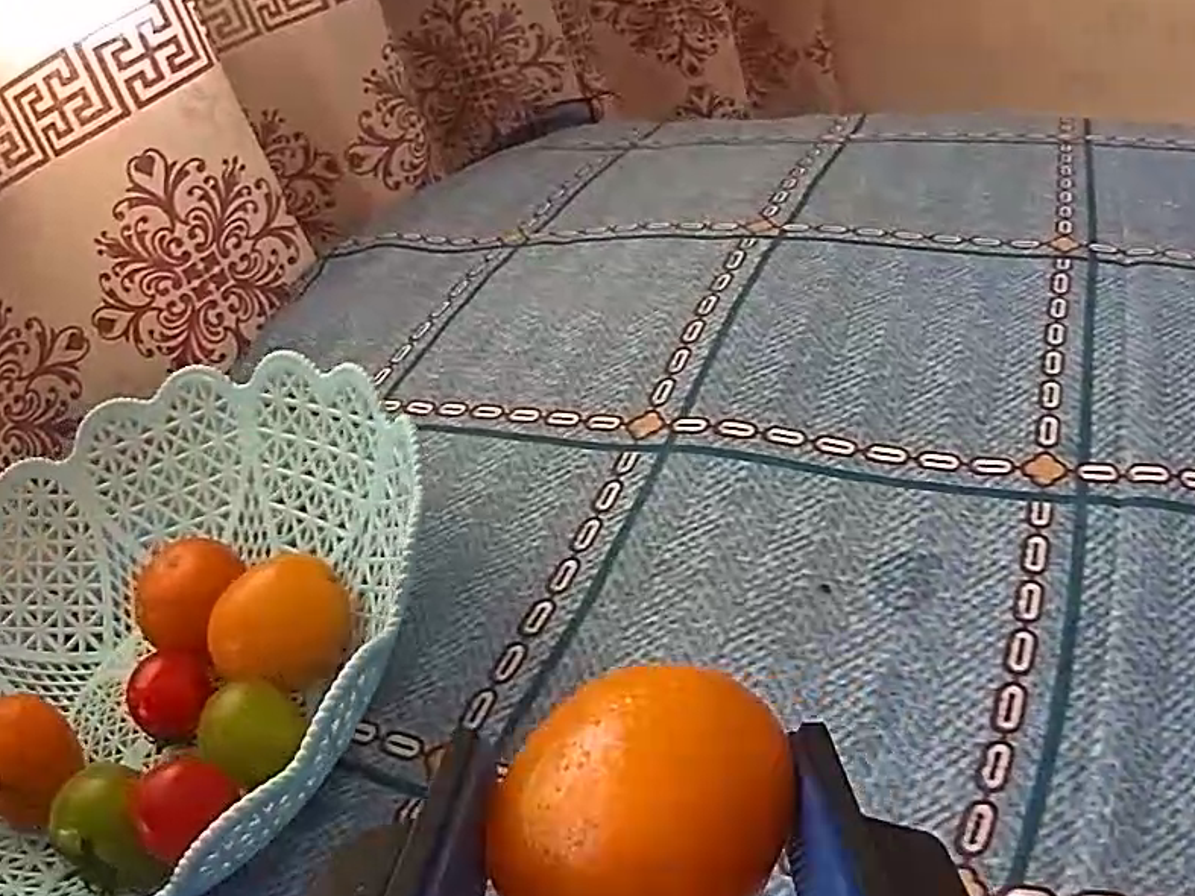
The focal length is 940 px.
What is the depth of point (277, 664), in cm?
23.7
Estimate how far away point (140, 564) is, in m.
0.302
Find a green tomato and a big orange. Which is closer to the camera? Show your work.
Green tomato: pixel (254, 729), depth ~ 21.8 cm
Big orange: pixel (643, 811), depth ~ 10.0 cm
Compare the depths: 10.0 < 21.8
Answer: big orange
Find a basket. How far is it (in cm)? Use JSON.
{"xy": [296, 454], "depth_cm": 29.6}
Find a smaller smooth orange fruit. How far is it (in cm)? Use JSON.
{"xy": [280, 626], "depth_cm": 23.8}
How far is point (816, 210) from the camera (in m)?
0.384
